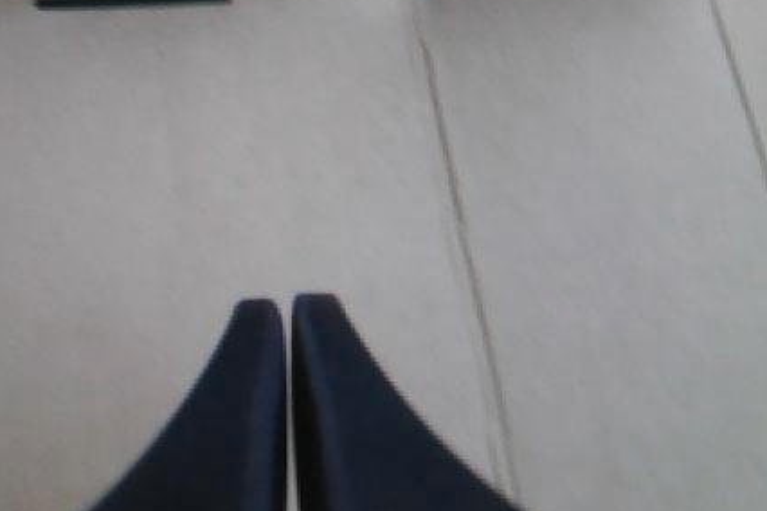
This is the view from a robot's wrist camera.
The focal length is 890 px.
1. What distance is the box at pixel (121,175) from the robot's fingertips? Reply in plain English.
The separation between the fingertips and the box at pixel (121,175) measures 15.1cm.
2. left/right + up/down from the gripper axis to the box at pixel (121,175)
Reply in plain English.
To line the gripper up with the box at pixel (121,175) in its own frame, it should move 4.6cm left and 3.3cm down.
